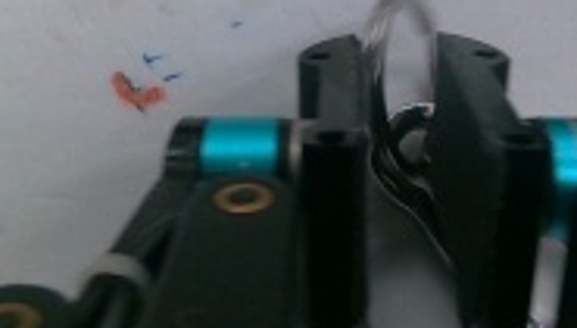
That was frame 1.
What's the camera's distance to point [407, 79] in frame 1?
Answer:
4.4 in.
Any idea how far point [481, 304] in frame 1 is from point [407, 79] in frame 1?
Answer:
1.7 in.
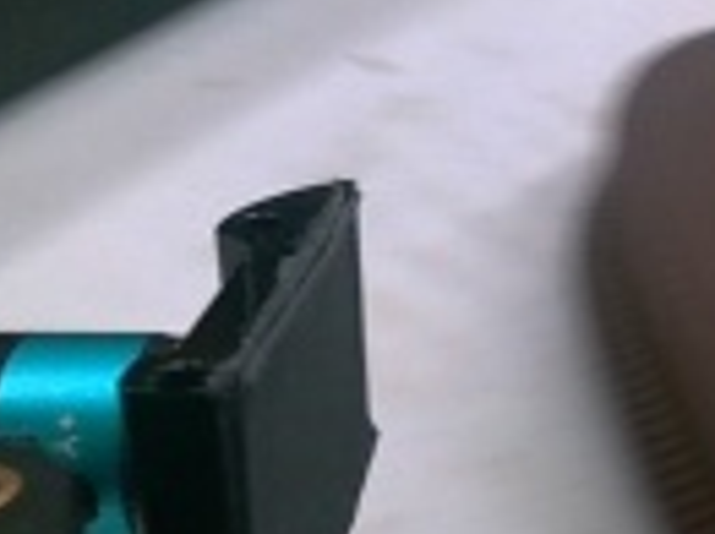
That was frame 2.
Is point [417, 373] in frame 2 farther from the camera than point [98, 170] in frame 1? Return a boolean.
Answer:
True
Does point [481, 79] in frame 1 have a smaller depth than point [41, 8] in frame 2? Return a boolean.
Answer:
True
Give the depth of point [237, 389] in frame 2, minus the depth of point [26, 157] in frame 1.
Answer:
-1.6 in.
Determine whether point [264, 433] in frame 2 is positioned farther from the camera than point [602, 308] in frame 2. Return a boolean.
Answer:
False
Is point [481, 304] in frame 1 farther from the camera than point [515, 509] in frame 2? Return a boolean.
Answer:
False
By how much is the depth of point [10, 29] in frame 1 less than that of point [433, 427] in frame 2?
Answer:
1.7 in.
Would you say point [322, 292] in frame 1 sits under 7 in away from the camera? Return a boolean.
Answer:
True
